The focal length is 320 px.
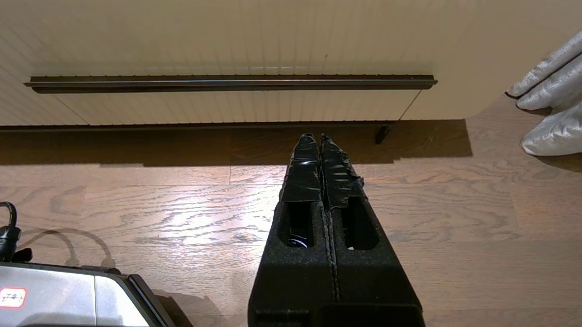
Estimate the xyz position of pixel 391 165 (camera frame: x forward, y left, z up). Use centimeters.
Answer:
(72.4, -22.4, -0.5)

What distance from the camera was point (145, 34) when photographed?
38.5cm

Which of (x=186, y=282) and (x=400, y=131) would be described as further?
(x=400, y=131)

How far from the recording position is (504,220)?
0.682 metres

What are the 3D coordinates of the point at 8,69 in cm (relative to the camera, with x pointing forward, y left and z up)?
(43.0, 38.5, 12.8)

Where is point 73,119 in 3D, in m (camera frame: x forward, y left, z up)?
(0.567, 0.388, 0.079)

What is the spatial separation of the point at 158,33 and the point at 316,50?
0.197 meters

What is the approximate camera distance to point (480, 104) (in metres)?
0.576

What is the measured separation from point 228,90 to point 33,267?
35.2 centimetres

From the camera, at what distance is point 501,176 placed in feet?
2.359

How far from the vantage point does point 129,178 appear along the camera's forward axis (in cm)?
68.8

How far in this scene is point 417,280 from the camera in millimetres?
635

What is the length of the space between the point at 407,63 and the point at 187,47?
0.297 meters

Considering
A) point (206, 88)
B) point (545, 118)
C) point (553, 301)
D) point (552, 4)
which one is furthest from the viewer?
point (545, 118)

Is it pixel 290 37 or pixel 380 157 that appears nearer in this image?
pixel 290 37

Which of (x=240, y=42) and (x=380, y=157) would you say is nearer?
(x=240, y=42)

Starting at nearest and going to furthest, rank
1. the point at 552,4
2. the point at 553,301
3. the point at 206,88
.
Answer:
the point at 552,4 < the point at 206,88 < the point at 553,301

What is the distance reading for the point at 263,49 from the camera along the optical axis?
0.418 meters

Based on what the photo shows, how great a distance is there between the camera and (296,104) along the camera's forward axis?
1.822 ft

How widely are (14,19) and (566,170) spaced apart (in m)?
1.021

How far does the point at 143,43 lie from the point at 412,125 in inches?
23.46

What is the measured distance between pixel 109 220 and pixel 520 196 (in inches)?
34.59

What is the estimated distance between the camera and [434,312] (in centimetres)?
61.1
